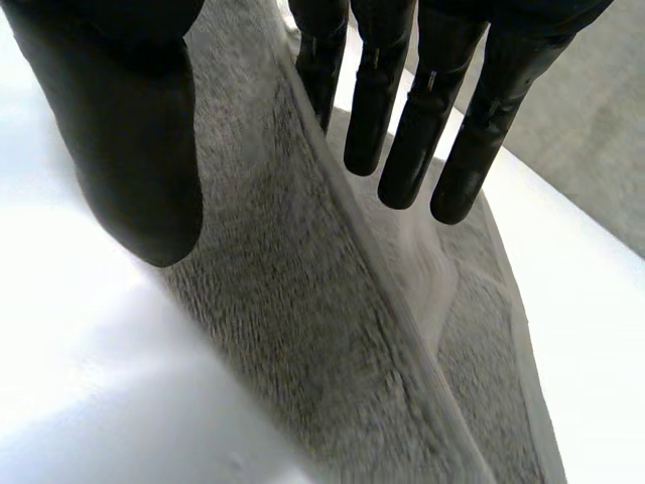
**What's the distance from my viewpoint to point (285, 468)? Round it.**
13 centimetres

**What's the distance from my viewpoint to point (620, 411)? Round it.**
25 centimetres

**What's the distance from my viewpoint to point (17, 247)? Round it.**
14 centimetres

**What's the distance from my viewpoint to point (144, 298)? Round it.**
15 centimetres

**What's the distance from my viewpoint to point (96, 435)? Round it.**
12 centimetres

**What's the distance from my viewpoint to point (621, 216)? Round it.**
55 centimetres

